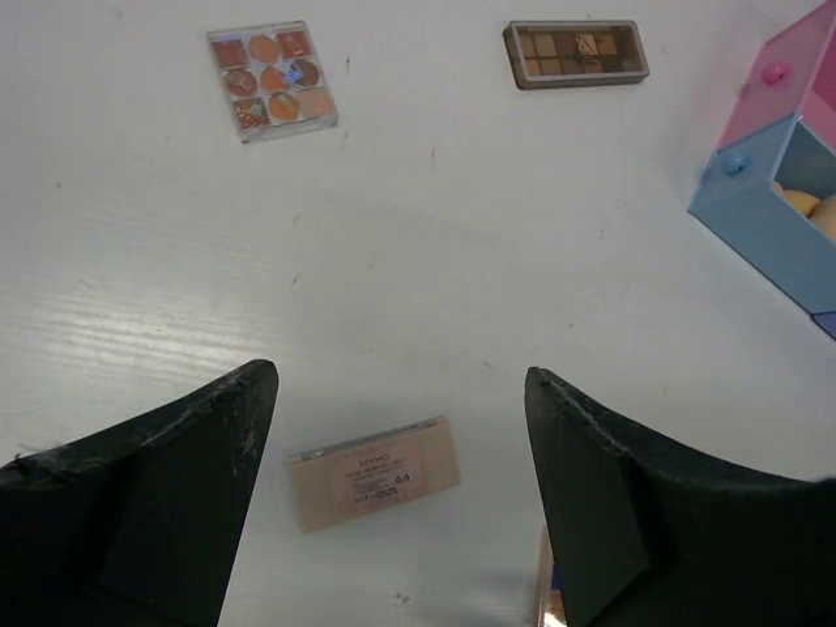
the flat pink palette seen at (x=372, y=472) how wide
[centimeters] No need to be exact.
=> 4 centimeters
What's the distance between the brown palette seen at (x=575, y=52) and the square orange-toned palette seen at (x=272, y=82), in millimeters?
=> 250 millimeters
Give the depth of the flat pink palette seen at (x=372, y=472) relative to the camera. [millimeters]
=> 317 millimeters
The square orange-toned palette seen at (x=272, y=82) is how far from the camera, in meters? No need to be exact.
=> 0.33 meters
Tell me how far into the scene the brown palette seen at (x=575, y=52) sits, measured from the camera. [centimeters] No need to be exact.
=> 42 centimeters
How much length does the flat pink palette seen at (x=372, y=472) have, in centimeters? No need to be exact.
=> 11 centimeters
